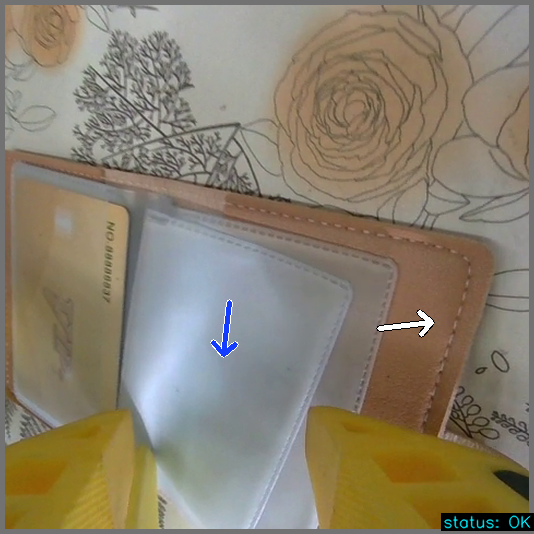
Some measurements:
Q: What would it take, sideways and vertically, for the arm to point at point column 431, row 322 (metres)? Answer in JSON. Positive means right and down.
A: {"right_m": 0.044, "down_m": -0.023}
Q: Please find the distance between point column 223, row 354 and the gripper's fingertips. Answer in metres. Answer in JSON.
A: {"result_m": 0.025}
